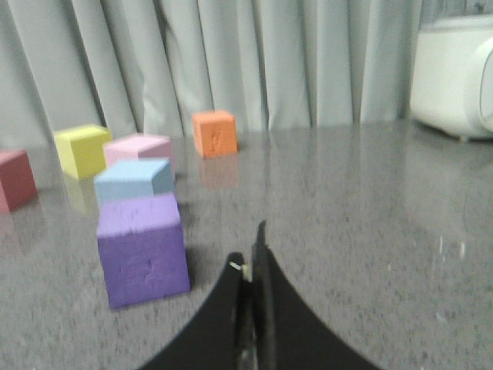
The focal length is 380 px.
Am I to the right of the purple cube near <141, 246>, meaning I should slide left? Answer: yep
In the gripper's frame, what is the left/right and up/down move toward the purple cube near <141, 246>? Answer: left: 7.7 cm; down: 7.1 cm
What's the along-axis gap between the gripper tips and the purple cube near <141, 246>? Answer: 13.7 cm
